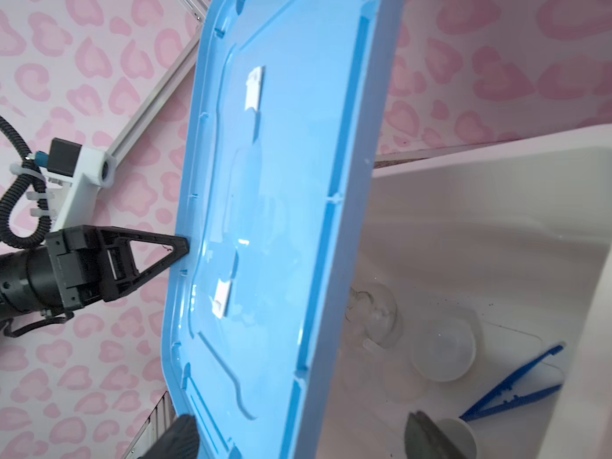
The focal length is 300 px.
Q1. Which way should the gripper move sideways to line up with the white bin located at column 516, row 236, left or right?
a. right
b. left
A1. a. right

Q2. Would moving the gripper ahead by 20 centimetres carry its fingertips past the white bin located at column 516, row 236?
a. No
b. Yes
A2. b. Yes

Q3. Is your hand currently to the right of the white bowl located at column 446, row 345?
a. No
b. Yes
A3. a. No

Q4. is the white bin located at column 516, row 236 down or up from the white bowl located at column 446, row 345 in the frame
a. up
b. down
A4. a. up

